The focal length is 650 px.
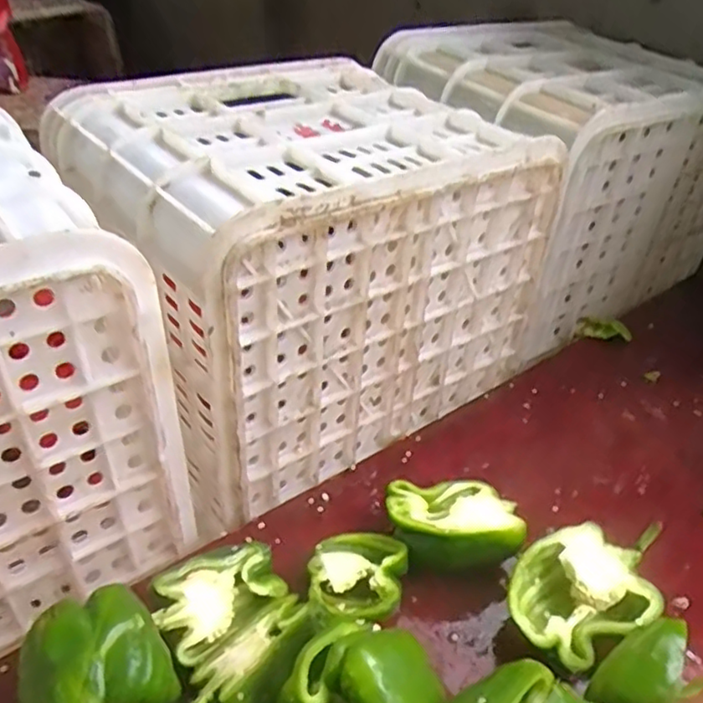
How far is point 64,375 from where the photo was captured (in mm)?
366

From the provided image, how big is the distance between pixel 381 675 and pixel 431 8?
3.723 ft

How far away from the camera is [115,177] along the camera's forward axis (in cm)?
48.9

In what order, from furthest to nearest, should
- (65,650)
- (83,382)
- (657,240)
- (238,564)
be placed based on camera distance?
(657,240) → (238,564) → (83,382) → (65,650)

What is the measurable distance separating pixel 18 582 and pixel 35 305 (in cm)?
19.7

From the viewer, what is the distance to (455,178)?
479mm

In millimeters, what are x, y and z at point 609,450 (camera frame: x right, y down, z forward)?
(217, 83, 549)

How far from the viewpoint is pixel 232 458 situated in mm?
474

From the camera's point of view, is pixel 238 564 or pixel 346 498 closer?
pixel 238 564

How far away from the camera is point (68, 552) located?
16.91 inches

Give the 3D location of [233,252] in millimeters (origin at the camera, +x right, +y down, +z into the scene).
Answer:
(-70, -59, 387)

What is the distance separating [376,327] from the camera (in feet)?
1.673

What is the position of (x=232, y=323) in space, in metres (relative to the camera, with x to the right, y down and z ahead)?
(-0.075, -0.018, 0.409)

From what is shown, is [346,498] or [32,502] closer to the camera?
[32,502]

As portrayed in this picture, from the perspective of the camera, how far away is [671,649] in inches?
13.42

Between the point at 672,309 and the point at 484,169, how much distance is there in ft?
1.239

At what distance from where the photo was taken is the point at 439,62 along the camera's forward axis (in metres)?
0.690

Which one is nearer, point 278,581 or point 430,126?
point 278,581

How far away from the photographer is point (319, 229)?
1.387 ft

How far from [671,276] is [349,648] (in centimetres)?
67.2

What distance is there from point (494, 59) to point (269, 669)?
61.4cm

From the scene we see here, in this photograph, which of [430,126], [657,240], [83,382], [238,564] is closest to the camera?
[83,382]

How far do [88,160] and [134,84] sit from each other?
0.105 meters
